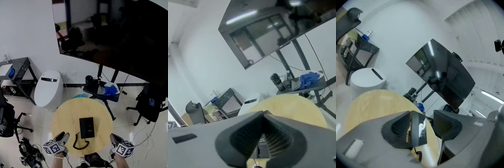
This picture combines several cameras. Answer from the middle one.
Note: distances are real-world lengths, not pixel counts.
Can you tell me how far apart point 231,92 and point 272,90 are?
2.518ft

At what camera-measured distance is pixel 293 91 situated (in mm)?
576

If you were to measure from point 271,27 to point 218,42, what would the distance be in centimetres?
103.4

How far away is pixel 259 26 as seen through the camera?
0.518 m

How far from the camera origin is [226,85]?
1.485 metres

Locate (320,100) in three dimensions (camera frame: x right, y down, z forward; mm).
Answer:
(815, 230, 697)

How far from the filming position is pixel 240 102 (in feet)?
5.153

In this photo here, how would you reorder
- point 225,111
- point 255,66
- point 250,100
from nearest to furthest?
point 255,66 → point 250,100 → point 225,111

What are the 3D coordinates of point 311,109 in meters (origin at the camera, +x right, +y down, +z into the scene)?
(0.246, 0.116, 0.261)

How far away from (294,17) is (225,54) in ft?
3.713

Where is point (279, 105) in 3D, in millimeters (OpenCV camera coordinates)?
(159, 133, 429)

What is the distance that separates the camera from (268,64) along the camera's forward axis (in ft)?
3.454

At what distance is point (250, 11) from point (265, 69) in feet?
2.521

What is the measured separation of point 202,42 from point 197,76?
84.4 cm

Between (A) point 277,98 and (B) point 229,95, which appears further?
(B) point 229,95

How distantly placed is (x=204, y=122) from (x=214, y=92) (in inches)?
29.04

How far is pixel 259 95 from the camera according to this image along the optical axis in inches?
47.50

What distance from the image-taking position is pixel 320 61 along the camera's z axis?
2.613 feet

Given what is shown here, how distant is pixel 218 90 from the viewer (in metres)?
1.627

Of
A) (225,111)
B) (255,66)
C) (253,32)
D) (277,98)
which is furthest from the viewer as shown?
(225,111)

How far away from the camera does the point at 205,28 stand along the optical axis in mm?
1105

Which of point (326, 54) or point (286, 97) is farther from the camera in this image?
point (326, 54)

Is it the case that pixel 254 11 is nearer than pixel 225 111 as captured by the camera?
Yes
